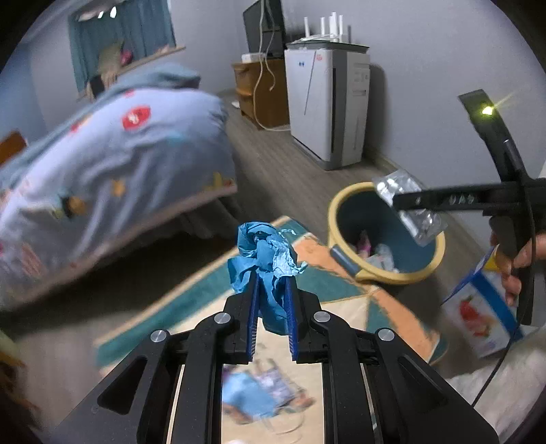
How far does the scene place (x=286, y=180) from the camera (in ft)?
3.059

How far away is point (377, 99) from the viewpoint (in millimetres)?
758

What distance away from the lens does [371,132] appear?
90.2 centimetres

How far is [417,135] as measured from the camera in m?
0.650

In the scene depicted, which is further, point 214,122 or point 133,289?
point 133,289

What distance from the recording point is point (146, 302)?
0.575 meters

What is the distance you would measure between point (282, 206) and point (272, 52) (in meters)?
1.051

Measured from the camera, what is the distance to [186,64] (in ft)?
6.394

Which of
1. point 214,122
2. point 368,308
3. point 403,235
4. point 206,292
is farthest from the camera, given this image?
point 403,235

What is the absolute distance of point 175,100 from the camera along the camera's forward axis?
0.382m

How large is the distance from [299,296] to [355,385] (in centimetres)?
5.2

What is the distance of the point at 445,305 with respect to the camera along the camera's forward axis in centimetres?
44.4

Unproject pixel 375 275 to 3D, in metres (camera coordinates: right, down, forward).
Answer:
(0.165, 0.080, 0.305)

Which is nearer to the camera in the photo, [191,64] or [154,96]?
[154,96]

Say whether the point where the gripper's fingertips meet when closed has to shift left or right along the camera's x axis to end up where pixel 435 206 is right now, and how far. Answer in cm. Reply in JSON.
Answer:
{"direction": "right", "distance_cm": 12.7}

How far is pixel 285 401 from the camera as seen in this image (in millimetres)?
213

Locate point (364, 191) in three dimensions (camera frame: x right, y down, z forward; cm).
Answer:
(21.5, -8.1, 45.7)

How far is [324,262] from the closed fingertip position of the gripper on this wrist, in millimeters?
252

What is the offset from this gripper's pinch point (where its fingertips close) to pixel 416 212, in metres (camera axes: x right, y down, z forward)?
(0.155, -0.049, 0.059)

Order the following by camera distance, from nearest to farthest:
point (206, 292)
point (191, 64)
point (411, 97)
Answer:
point (206, 292), point (411, 97), point (191, 64)

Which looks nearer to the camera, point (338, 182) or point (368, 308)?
point (368, 308)

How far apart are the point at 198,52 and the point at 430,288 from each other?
3.147 m

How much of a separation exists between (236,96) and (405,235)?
2.515 meters

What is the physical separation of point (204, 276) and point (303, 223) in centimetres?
46.0

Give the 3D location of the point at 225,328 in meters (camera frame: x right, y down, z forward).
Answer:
(-0.018, 0.038, 0.070)

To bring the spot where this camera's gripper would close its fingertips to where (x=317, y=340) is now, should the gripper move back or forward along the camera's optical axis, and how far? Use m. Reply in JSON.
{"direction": "back", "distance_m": 0.064}

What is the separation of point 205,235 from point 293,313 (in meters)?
0.517
